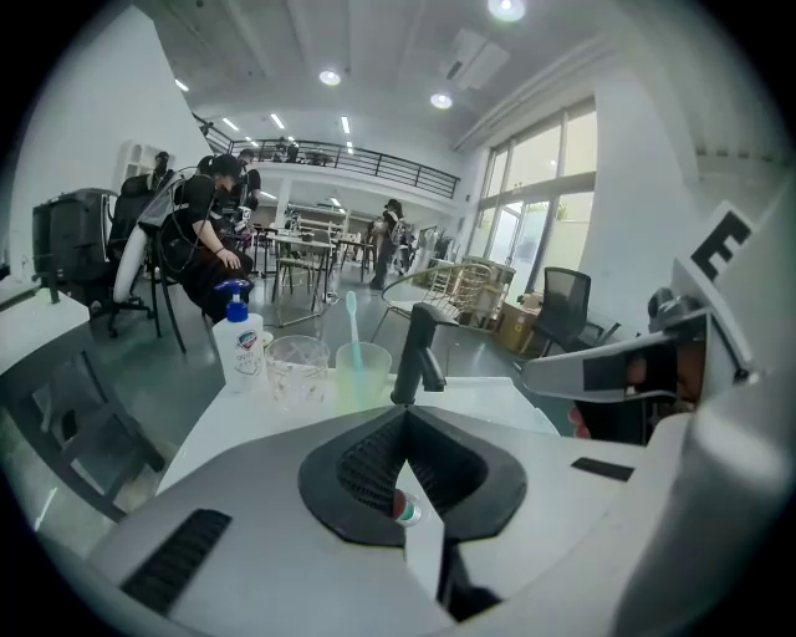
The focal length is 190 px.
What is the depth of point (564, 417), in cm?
100.8
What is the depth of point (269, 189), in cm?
433.2
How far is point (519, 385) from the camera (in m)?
1.324
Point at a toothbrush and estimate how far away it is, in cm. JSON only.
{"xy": [351, 304], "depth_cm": 27.0}
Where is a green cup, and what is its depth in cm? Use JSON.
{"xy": [362, 375], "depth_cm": 24.6}
